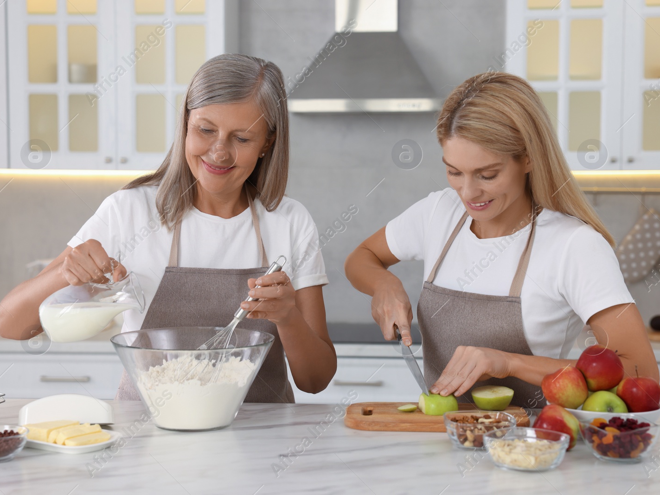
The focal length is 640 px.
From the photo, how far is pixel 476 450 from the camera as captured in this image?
1055 millimetres

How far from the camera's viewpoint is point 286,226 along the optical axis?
1.56 m

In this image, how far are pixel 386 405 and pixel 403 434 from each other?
4.1 inches

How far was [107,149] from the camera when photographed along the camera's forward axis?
274cm

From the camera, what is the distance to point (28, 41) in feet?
9.02

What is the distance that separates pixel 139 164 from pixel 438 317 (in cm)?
172

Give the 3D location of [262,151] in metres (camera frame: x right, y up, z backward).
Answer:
(-0.16, 0.23, -1.53)

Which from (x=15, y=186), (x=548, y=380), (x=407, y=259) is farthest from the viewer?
(x=15, y=186)

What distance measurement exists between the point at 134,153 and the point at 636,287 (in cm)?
235

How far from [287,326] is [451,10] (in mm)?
2238

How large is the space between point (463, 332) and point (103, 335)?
1.81 m

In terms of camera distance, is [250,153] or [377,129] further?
[377,129]

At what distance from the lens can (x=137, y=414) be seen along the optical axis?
123cm

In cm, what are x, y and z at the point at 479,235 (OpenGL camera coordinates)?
(36, 3, -156)

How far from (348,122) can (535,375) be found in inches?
81.2

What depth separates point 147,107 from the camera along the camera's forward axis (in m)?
2.74

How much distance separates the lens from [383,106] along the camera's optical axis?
2.74 meters

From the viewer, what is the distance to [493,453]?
3.25 feet

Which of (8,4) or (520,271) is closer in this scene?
(520,271)

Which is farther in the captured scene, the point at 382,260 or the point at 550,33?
the point at 550,33

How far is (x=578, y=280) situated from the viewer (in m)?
1.32

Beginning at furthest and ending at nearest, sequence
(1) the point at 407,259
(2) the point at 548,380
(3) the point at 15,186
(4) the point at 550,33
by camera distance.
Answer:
1. (3) the point at 15,186
2. (4) the point at 550,33
3. (1) the point at 407,259
4. (2) the point at 548,380

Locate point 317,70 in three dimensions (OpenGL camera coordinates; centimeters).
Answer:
(-6, 79, -286)
